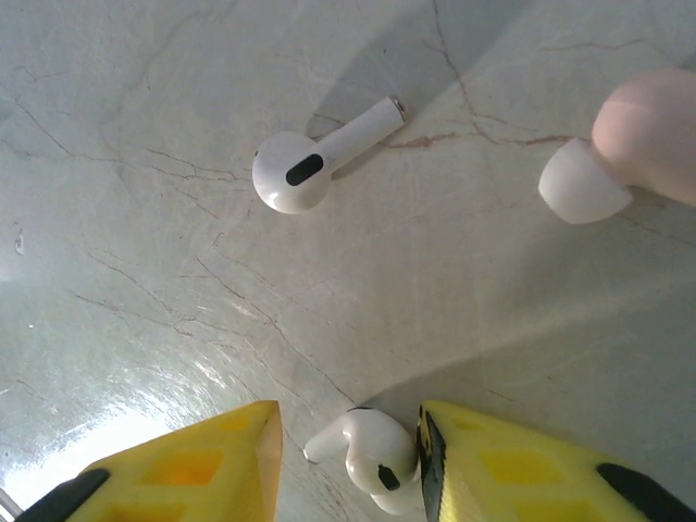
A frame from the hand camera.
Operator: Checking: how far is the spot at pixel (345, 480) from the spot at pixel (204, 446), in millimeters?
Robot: 52 millimetres
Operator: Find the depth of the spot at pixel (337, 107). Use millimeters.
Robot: 85 millimetres
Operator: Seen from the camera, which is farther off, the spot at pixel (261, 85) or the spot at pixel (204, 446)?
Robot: the spot at pixel (261, 85)
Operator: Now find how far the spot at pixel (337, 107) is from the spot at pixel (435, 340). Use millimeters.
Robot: 51 millimetres
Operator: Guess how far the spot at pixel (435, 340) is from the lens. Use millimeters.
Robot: 87 millimetres
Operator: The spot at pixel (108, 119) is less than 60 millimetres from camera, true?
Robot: no
